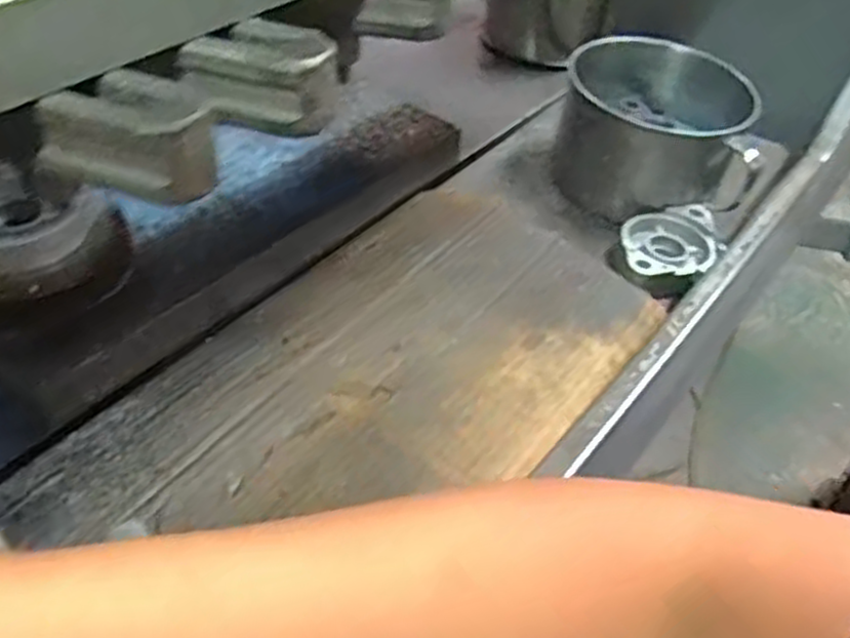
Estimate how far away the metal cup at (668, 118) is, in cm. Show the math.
Edge pixels: (560, 116), (760, 116)
True size ≈ 15.0 cm
Size in the image = 760 - 560 = 200 px
Focal length ≈ 790 px
Distance = focal length · true size / size in the image = 790 · 15.0 / 200 = 59.2 cm
